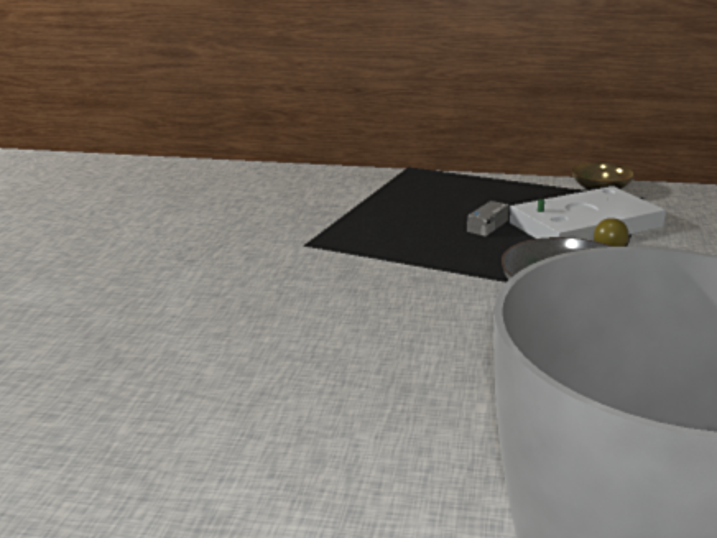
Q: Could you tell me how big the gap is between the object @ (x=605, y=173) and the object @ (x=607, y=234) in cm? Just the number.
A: 16.7
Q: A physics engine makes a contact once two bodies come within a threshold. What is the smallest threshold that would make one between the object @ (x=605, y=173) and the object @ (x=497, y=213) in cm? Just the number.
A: 15.9
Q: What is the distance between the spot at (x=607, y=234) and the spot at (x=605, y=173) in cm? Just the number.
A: 29.0
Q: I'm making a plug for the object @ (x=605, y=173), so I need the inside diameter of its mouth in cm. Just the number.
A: 9.0
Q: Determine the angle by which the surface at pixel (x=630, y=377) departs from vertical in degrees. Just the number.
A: 9
